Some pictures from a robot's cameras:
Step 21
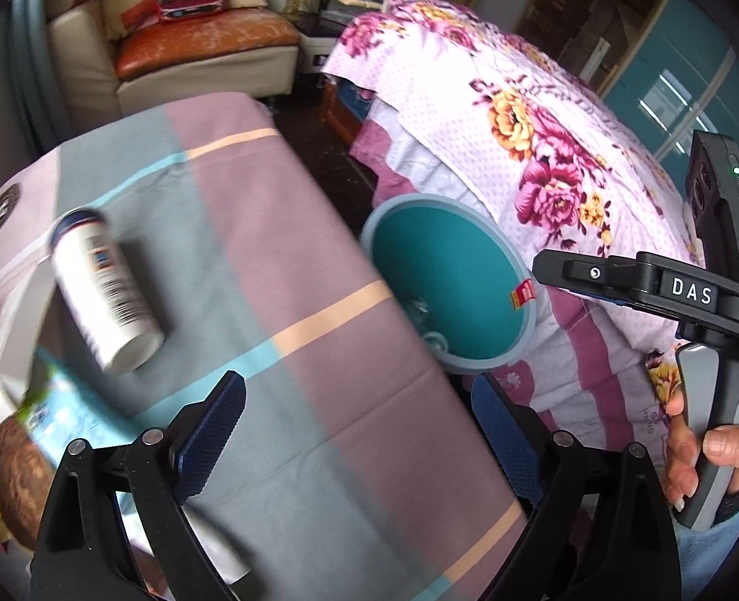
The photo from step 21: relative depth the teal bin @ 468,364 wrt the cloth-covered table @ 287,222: 5.2 centimeters
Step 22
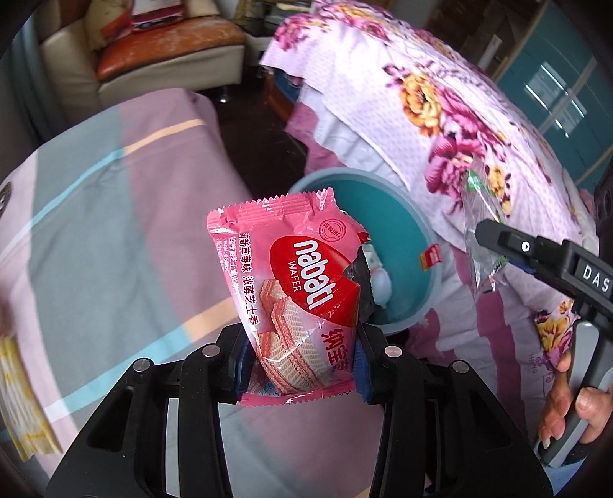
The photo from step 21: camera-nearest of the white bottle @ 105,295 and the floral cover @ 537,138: the white bottle
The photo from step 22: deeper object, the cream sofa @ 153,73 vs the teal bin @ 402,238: the cream sofa
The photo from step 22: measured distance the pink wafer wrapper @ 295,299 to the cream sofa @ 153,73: 103.8 centimeters
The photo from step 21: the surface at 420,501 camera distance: 16.6 centimeters
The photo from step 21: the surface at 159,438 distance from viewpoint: 6.4 centimeters
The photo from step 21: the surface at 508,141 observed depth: 37.1 centimeters
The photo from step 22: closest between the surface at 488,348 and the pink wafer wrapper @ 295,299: the pink wafer wrapper @ 295,299
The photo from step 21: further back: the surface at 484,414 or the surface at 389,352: the surface at 389,352
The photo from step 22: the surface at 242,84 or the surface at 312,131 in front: the surface at 312,131
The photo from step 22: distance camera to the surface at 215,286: 16.6 centimeters
